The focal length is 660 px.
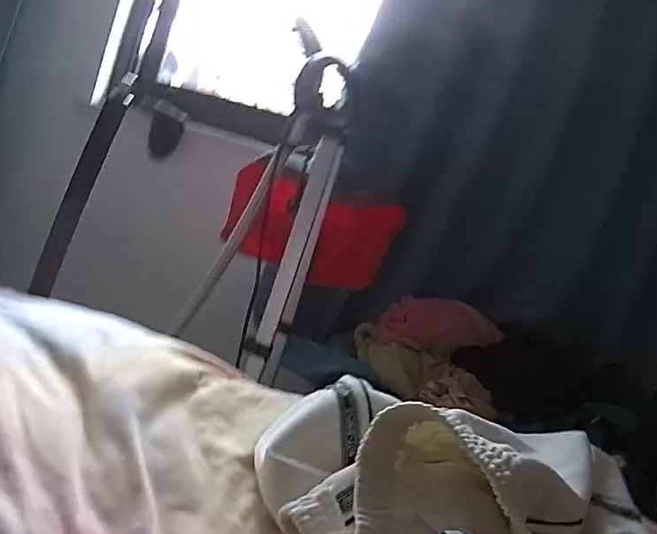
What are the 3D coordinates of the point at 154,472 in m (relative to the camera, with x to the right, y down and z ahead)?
(-0.139, 0.165, 0.498)

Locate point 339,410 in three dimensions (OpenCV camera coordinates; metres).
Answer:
(0.011, 0.129, 0.586)

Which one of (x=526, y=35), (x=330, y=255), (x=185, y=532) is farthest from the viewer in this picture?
(x=526, y=35)

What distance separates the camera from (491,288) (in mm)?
1765

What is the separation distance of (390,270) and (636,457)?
790 mm

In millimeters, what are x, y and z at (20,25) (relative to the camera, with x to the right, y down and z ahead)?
(-896, -779, 1767)

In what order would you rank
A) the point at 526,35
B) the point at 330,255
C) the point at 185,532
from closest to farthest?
the point at 185,532 < the point at 330,255 < the point at 526,35

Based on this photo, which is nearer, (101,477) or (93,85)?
(101,477)

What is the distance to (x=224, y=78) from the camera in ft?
6.107

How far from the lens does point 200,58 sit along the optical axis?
185.7cm

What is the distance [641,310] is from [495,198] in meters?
0.541

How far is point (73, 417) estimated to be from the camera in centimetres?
51.0

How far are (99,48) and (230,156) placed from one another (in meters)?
0.517

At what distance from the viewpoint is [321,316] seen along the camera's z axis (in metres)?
1.680

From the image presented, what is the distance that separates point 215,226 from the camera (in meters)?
1.858

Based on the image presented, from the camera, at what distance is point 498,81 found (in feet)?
5.485

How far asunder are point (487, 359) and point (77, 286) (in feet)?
3.935

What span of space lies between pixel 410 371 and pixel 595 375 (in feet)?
1.664

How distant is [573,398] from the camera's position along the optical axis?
1.463 metres

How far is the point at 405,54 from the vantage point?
1.707 metres

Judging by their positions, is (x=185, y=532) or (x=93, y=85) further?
(x=93, y=85)

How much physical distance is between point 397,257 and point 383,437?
126.6 cm
